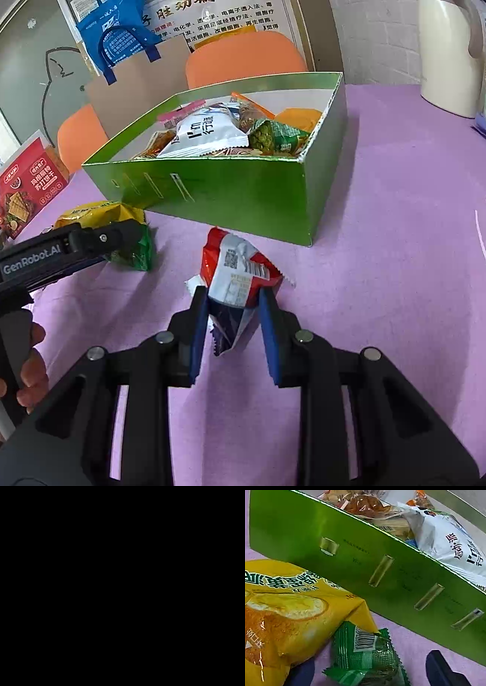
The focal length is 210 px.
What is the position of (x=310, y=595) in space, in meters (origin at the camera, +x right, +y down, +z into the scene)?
(-0.027, 0.004, 0.101)

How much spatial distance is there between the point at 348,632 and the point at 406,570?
0.168 ft

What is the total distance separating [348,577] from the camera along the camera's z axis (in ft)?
0.480

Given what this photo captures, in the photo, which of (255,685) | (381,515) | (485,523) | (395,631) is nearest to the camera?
(255,685)

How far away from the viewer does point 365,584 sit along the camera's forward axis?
0.146m

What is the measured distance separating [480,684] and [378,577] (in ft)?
0.452

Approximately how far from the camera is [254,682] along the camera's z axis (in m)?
0.061

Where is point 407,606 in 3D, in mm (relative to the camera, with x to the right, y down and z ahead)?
(31, 13, 147)

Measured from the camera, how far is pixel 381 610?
0.159 metres

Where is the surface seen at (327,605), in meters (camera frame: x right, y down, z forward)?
(-0.019, 0.008, 0.100)

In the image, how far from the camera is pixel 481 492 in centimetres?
65.9

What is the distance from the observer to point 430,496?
0.275 metres

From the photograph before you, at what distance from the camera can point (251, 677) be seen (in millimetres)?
61

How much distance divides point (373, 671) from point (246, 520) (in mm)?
185

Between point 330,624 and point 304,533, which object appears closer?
point 330,624

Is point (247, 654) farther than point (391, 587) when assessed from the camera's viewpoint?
No

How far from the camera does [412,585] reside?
133 millimetres

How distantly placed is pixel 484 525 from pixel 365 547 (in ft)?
0.802

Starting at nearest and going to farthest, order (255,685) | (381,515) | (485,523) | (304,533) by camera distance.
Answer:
(255,685), (304,533), (381,515), (485,523)

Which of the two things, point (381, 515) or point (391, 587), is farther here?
point (381, 515)

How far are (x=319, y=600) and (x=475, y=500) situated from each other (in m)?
0.828

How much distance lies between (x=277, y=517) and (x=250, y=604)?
79mm

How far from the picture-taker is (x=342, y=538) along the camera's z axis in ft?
0.410
